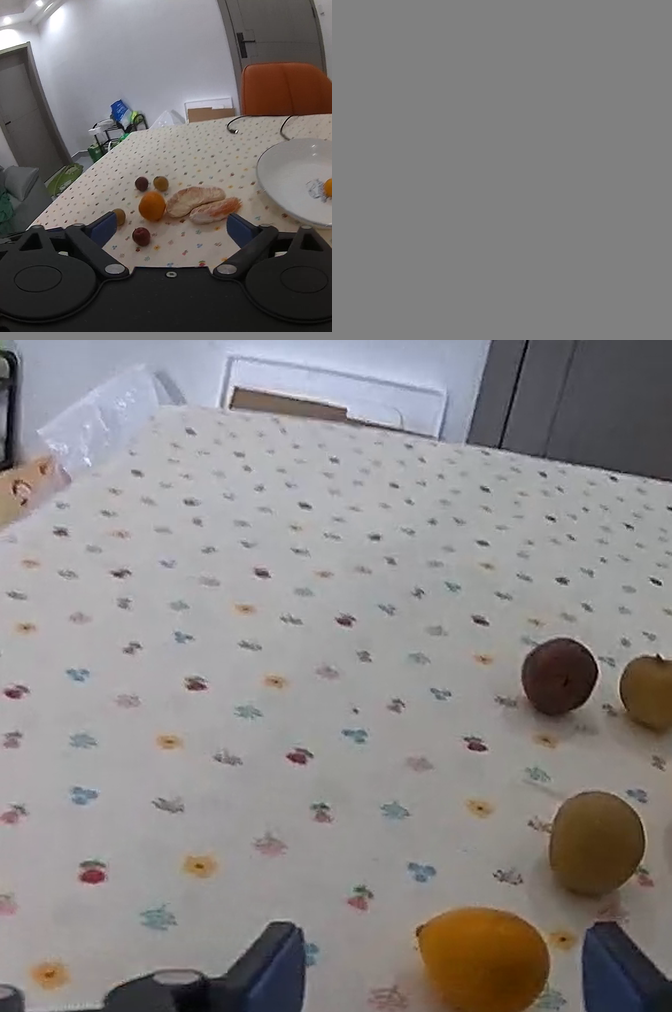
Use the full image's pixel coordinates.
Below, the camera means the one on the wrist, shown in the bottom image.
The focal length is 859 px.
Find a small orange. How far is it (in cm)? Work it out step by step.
Pixel: (484, 963)
Edges: (427, 983), (546, 944)
Size in pixels = √((546 - 427)² + (983 - 944)²) = 125 px
Physical size ≈ 2.6 cm
Depth = focal length × physical size / size in pixels = 859 × 2.6 / 125 = 17.9 cm
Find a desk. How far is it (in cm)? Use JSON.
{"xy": [183, 662], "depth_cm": 26.9}
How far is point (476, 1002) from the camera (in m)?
0.173
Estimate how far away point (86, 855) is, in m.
0.191
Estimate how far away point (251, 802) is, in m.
0.221
